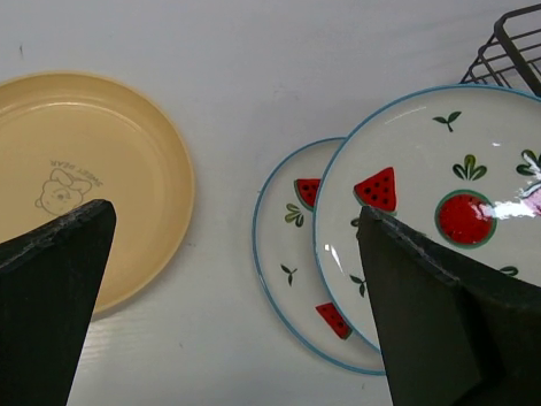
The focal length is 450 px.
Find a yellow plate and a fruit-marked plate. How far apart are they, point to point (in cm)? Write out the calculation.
Yellow plate: pixel (46, 143), depth: about 36.4 cm
Fruit-marked plate: pixel (293, 286), depth: about 36.7 cm
Offset across the image: about 23.2 cm
Depth offset = 36.7 - 36.4 = 0.3 cm
Distance = sqrt(offset across the image^2 + depth offset^2) = sqrt(23.2^2 + 0.3^2) = 23.2 cm
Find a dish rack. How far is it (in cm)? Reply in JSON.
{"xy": [539, 55], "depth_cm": 57.4}
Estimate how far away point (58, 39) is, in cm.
41.5
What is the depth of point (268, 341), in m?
0.35
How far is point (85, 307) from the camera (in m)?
0.13
